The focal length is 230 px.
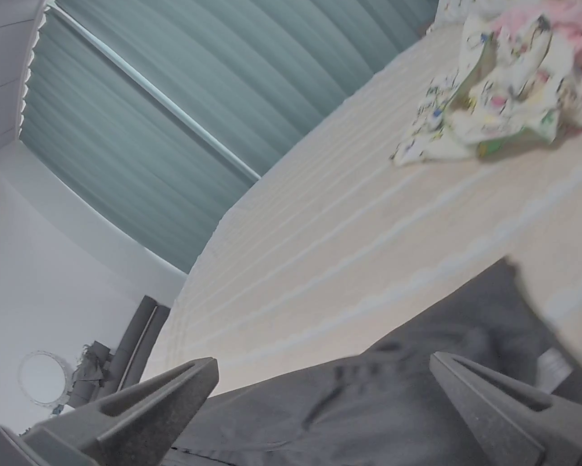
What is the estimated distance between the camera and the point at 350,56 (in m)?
1.156

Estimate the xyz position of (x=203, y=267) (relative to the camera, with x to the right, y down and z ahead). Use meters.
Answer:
(-0.406, 0.154, 1.043)

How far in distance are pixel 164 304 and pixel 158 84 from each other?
2064mm

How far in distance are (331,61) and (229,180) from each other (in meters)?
1.093

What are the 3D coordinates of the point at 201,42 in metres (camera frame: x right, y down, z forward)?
(-0.582, -1.175, 1.179)

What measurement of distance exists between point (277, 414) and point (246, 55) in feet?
5.391

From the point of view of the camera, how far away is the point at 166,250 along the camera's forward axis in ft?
7.818

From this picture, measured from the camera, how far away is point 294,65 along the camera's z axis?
123.5 centimetres

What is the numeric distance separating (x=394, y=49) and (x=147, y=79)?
162.0 cm

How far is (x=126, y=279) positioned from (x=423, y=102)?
2.762 m

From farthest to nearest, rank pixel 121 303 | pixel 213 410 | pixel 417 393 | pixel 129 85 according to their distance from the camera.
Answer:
pixel 121 303, pixel 129 85, pixel 213 410, pixel 417 393

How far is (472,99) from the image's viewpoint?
20.9cm

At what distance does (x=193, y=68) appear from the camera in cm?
128.6

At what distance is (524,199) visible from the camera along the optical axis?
140mm

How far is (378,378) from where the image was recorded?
139 millimetres

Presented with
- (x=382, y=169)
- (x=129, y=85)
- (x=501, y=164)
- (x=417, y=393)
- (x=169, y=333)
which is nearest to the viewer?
(x=417, y=393)

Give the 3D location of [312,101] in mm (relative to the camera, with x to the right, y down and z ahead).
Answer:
(118, -823, 1357)

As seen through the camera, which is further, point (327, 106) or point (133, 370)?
point (133, 370)

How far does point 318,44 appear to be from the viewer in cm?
114.2

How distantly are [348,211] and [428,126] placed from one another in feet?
0.571

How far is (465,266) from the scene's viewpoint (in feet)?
0.512

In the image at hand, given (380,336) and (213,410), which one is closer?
(380,336)

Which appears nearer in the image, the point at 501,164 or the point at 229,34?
the point at 501,164
